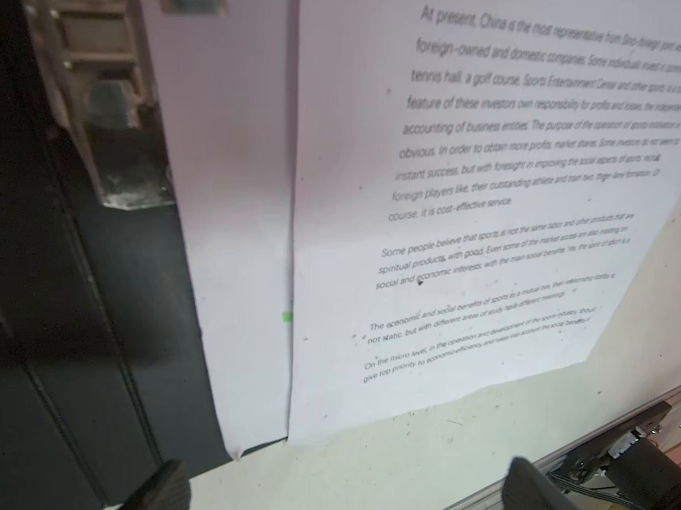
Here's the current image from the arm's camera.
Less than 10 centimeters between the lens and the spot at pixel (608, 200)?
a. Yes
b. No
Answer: b.
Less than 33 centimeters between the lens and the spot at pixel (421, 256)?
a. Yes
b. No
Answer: a.
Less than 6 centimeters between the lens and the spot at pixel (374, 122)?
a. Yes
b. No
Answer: b.
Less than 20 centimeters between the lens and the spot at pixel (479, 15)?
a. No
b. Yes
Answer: b.
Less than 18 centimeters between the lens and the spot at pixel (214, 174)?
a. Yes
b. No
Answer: a.
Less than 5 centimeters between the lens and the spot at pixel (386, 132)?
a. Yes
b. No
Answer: b.
